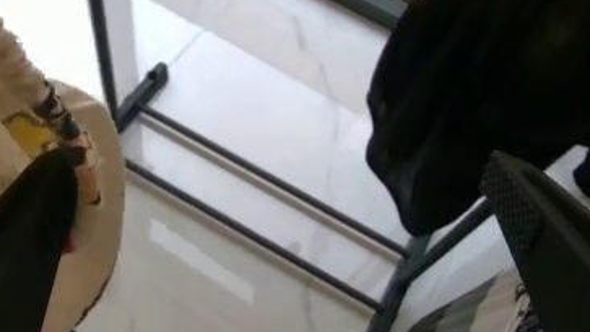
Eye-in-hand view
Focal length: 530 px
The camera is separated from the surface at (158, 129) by 42.6 in.
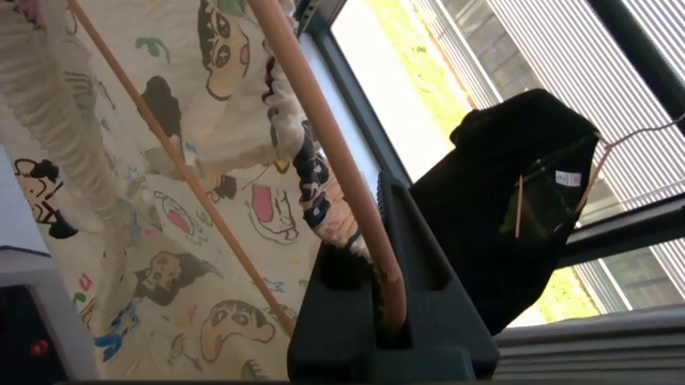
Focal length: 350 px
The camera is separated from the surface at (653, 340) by 23.3 in.
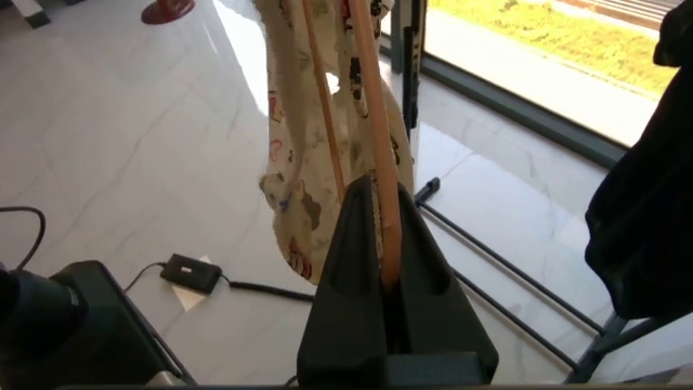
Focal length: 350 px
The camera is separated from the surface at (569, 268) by 39.8 in.
